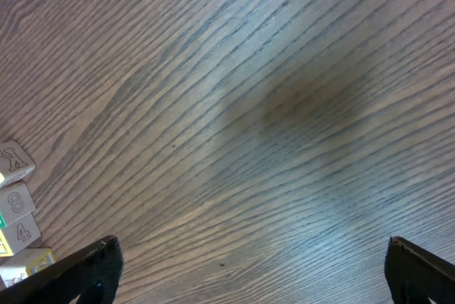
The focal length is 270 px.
<question>Which edge of the image, right or left, is the cream cube seen at 10,164 closer to than the gripper is?
a. right
b. left</question>
<answer>b</answer>
<question>From the camera's own point of view, is the cream cube seen at 10,164 toward its right or left?
a. right
b. left</question>
<answer>b</answer>
